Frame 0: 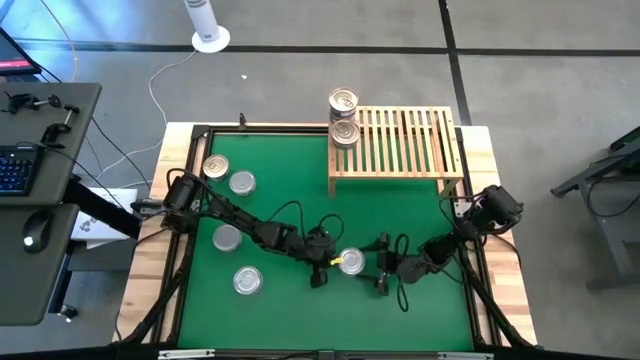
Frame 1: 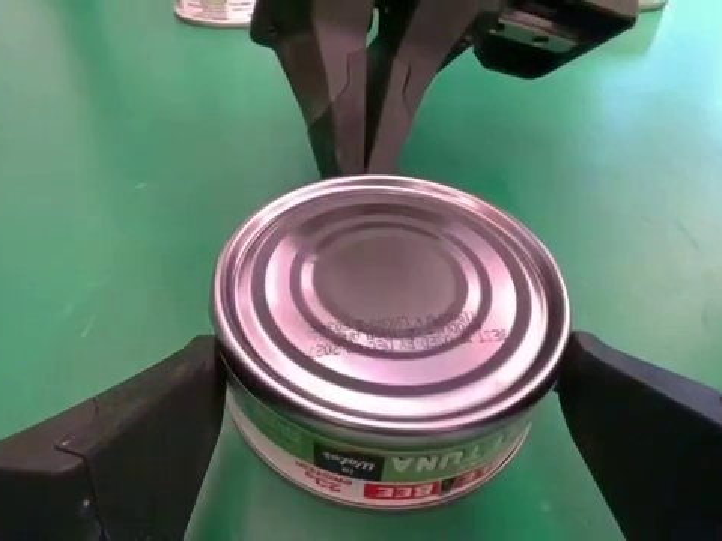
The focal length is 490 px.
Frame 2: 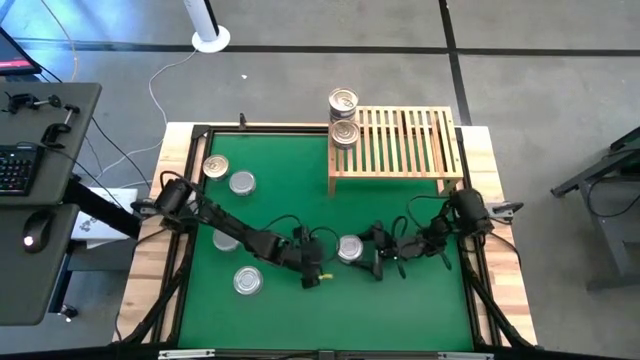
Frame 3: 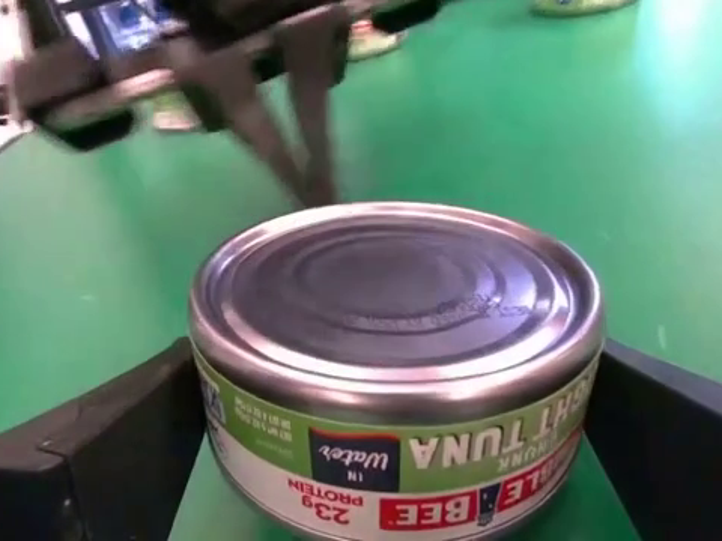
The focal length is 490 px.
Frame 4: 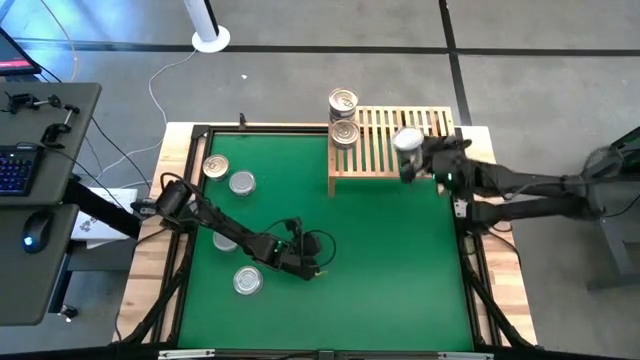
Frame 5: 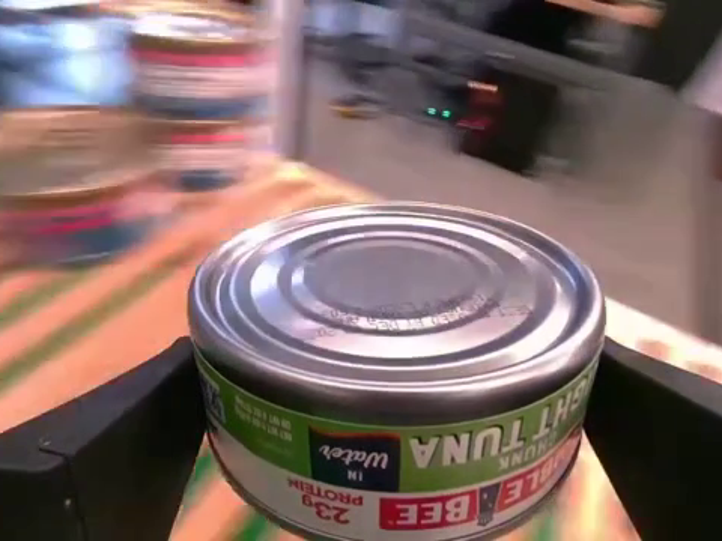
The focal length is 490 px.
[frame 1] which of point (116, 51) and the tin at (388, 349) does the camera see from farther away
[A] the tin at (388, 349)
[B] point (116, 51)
B
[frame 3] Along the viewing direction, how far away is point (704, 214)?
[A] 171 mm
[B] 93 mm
A
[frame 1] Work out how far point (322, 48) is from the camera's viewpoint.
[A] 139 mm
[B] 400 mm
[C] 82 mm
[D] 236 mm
A
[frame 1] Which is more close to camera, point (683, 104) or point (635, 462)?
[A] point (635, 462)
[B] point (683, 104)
A
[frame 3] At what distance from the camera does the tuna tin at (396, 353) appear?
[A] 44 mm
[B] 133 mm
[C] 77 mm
C
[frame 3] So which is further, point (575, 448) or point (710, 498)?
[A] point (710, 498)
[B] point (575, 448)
B
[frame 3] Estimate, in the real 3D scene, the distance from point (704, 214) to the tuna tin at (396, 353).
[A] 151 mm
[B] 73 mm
A
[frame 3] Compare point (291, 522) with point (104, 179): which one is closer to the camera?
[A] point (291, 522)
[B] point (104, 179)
A
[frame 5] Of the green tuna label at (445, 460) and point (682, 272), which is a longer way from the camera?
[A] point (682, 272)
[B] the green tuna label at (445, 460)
A
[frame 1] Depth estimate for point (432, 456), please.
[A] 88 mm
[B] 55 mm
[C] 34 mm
A
